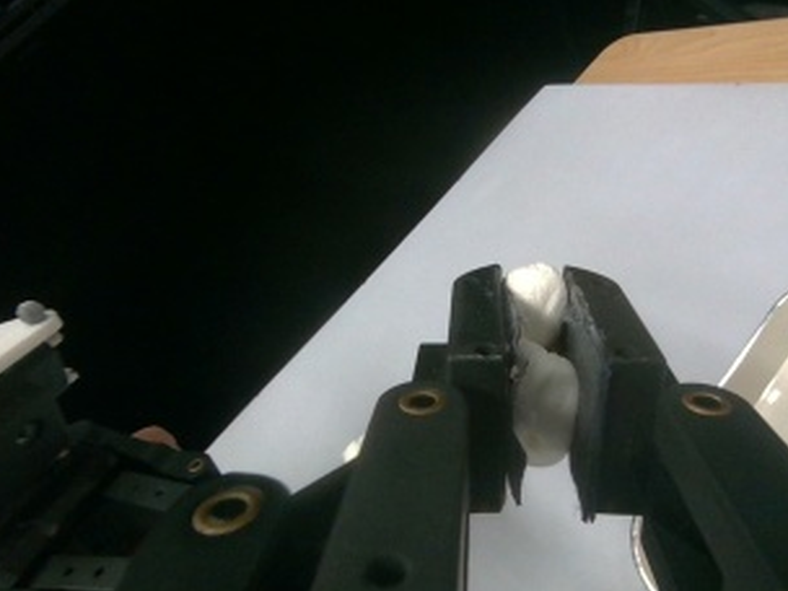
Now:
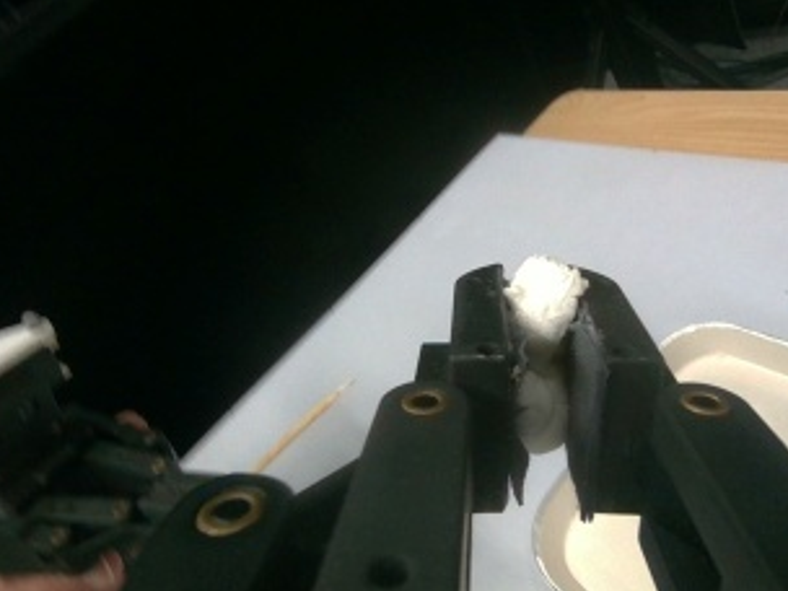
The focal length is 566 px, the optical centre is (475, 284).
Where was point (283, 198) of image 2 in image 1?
[311, 172]
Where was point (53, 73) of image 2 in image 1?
[68, 42]
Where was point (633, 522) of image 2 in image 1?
hidden
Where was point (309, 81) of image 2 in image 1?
[335, 47]
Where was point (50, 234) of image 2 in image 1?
[71, 213]
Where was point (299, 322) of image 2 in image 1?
[330, 304]
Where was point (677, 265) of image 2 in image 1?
[785, 208]
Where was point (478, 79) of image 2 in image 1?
[512, 42]
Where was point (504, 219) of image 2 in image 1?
[559, 172]
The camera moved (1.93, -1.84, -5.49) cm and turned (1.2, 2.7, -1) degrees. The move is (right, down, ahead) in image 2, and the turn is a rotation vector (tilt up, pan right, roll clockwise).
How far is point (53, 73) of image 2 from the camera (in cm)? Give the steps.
In image 1: (68, 42)
Lens distortion: small
With the camera's turn undone = (68, 42) rotated by (-1.2, -2.7, 1) degrees = (34, 40)
Shift in y = 40 - 73 = -33 px
Pixels from centre = 40 - 284 = -244 px
Depth = (focal length · move down - pixels from centre · move ahead) / shift = (566 · (-1.84) - (-244) · (-5.49)) / (-33) = (-1041.44 - 1339.56) / (-33) = -2381 / (-33) = 72.2 cm
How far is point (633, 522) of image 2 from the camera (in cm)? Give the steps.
In image 1: hidden, so can't triangulate
Depth ≈ 25.8 cm
